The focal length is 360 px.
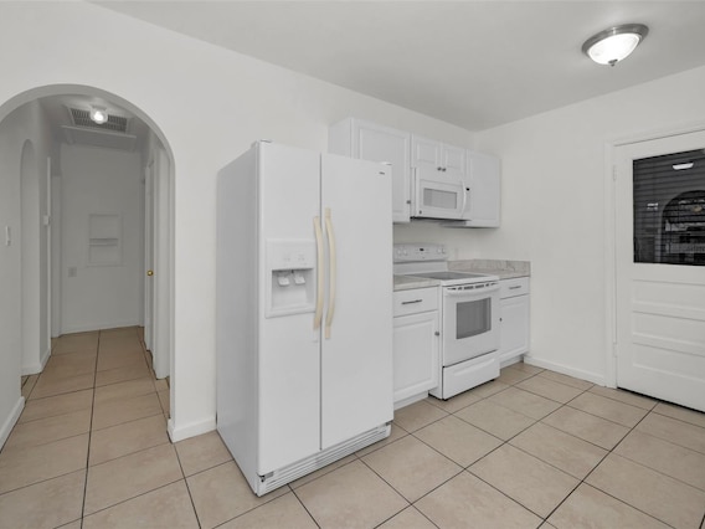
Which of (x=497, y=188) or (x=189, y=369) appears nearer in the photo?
(x=189, y=369)

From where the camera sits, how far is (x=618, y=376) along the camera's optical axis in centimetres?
299

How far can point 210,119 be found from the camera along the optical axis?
2.32 m

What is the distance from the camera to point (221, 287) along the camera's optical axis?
2233mm

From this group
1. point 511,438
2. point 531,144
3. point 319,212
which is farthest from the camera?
point 531,144

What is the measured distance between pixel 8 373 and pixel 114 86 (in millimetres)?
1962

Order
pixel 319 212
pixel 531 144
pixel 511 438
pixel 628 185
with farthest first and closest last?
pixel 531 144, pixel 628 185, pixel 511 438, pixel 319 212

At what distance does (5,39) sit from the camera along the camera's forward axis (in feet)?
5.79

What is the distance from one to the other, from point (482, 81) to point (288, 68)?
1.52 m

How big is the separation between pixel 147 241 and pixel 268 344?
127 inches

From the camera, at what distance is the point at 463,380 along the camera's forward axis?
2.85m

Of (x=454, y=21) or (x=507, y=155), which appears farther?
(x=507, y=155)

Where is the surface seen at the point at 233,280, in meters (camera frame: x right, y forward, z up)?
(-0.67, 2.02, -0.09)

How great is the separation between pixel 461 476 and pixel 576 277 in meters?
2.22

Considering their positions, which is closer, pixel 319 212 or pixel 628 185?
pixel 319 212

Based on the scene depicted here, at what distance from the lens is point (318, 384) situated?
6.21 feet

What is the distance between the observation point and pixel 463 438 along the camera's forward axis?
88.8 inches

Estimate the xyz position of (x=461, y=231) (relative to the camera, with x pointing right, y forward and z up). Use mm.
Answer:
(1211, 3956, 365)

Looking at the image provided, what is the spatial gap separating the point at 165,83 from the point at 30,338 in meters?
2.77

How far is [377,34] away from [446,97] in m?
1.14

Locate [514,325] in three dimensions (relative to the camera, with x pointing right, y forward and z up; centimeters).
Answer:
(156, 341, -59)

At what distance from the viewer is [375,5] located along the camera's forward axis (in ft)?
6.41

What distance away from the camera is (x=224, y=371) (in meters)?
2.18
